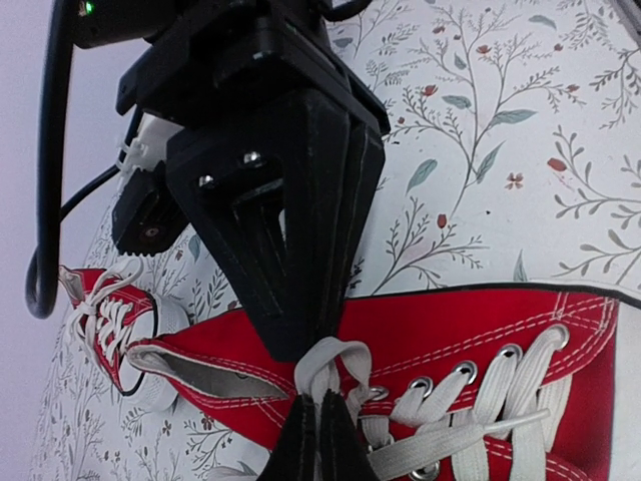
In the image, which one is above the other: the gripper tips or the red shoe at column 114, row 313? the red shoe at column 114, row 313
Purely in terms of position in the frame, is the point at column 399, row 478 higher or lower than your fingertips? lower
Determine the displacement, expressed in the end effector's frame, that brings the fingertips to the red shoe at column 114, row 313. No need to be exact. 16 cm to the left, 7 cm down and 12 cm forward
